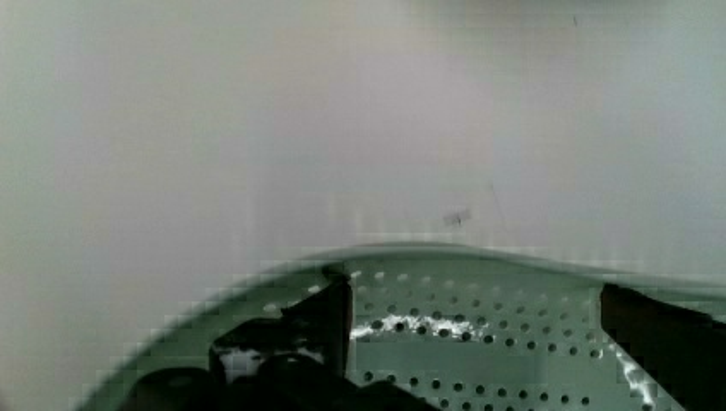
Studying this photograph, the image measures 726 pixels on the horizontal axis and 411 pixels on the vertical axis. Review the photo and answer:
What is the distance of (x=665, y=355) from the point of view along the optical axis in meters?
0.144

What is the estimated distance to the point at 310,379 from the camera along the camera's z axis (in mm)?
97

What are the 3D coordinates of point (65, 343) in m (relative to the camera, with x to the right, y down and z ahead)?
(-0.123, 0.059, 0.214)

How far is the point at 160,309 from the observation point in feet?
0.688

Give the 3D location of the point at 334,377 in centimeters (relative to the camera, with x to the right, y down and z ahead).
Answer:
(-0.7, 3.3, 9.9)

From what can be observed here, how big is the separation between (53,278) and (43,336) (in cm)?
2.4

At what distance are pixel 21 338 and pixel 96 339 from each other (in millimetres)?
33

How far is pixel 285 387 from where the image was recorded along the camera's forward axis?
3.71 inches

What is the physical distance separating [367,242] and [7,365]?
0.515 ft

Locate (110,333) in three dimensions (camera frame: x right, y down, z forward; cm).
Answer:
(-10.4, 5.4, 21.2)

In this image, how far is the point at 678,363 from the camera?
138 mm

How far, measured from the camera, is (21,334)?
21.6 centimetres

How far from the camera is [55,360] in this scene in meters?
0.215

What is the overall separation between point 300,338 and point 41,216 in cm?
15.1

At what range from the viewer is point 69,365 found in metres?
0.214

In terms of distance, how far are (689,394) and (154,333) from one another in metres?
0.182

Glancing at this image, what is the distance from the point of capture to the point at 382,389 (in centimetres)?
8.5

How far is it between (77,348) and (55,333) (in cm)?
1.1
